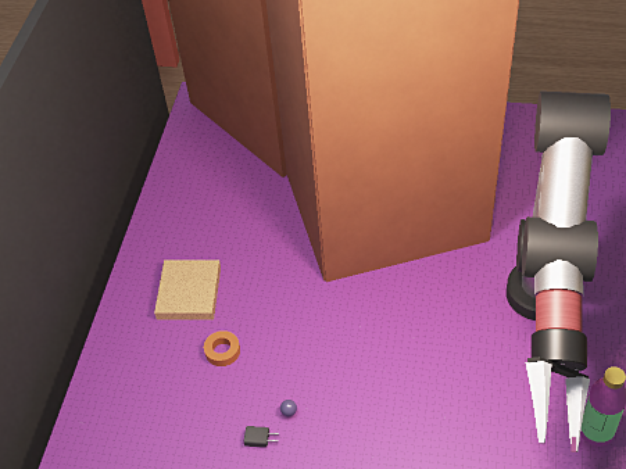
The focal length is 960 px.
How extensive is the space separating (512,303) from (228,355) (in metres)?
0.50

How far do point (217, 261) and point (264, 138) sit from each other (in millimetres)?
280

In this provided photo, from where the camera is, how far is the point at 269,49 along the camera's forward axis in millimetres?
1692

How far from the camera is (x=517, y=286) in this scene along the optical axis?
5.528 feet

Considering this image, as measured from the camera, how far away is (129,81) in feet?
6.49

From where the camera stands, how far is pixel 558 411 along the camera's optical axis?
1.56m

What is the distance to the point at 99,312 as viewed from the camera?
1750 mm

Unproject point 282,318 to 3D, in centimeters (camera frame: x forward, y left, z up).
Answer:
(171.6, 5.4, -15.0)

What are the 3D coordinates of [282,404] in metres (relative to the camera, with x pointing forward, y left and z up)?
(1.574, 0.050, -0.278)

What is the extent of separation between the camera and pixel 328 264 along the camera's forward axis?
5.655 feet

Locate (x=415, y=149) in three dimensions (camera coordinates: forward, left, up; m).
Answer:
(1.561, -0.166, 0.138)

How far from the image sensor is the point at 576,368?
52.27 inches

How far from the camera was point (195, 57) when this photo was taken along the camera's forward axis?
6.380 feet

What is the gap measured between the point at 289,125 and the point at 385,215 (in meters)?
0.24

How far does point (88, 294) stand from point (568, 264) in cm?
93.7

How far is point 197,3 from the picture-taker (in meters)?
1.80

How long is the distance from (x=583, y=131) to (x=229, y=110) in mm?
816
